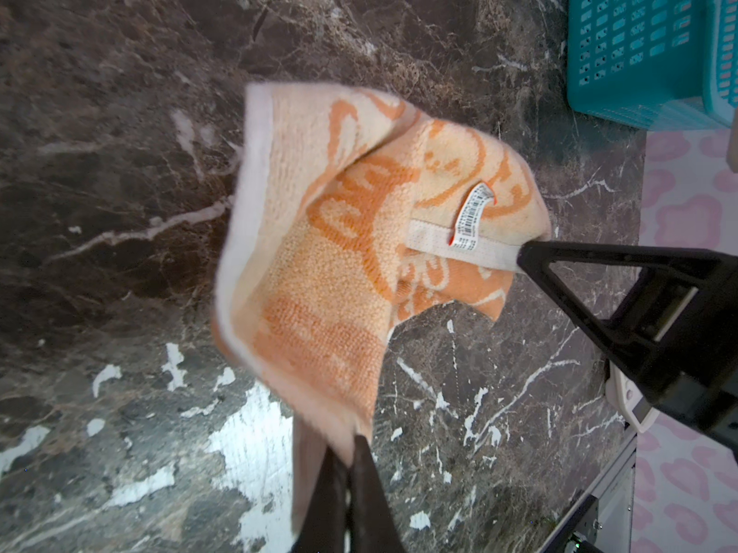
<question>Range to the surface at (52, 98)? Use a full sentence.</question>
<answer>The distance from the camera to the surface at (52, 98) comes out to 0.101 m.</answer>
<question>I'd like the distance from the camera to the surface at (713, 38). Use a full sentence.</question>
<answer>In camera coordinates, the surface at (713, 38) has a depth of 0.231 m.</answer>
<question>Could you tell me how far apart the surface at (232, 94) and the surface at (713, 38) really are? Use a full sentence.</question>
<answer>From the surface at (232, 94) to the surface at (713, 38) it is 0.320 m.</answer>
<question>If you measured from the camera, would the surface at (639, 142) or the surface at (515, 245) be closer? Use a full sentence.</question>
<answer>In the depth comparison of the surface at (639, 142) and the surface at (515, 245), the closer one is the surface at (515, 245).</answer>
